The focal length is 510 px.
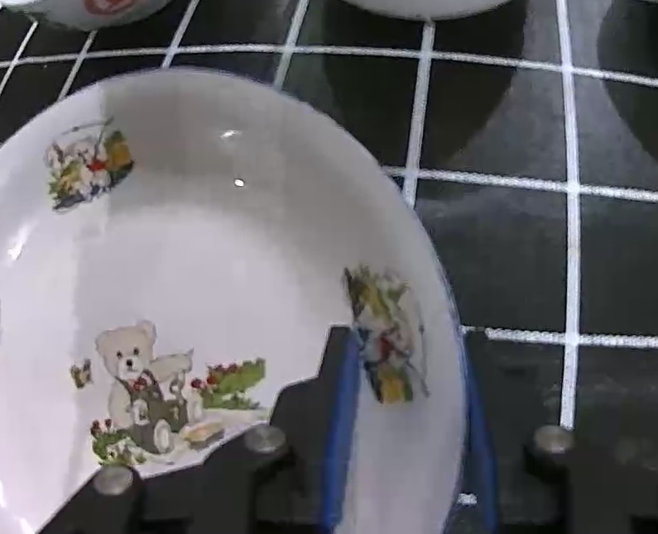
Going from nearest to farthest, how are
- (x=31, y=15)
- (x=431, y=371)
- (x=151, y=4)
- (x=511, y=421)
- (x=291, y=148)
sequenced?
(x=511, y=421) < (x=431, y=371) < (x=291, y=148) < (x=31, y=15) < (x=151, y=4)

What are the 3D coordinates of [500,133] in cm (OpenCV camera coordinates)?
(5.4, -4.2, 15.0)

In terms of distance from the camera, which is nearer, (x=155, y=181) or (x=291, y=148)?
(x=291, y=148)

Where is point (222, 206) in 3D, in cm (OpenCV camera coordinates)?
(-3.2, -1.7, 14.7)

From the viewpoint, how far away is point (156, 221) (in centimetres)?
15.3

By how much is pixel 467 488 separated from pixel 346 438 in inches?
2.28

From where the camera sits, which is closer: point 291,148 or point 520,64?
point 291,148

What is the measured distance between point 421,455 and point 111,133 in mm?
128

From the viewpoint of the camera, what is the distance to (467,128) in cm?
15.3

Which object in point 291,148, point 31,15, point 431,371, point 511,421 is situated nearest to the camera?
point 511,421

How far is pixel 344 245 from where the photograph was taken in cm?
12.7

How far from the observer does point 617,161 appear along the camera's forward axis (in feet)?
0.46

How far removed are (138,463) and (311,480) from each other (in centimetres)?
8.3

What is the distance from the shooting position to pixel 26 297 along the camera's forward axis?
0.15 m

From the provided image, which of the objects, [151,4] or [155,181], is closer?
[155,181]

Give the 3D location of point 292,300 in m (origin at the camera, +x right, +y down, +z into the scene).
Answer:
(-0.010, 0.009, 0.138)

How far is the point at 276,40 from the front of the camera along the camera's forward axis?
0.18 meters

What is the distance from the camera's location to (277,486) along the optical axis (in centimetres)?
7.4

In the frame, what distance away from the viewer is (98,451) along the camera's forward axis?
0.449 feet

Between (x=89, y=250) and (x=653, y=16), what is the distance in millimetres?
227

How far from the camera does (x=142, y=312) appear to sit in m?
0.15

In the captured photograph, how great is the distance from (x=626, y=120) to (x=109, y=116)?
0.556ft

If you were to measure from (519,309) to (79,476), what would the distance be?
0.467ft
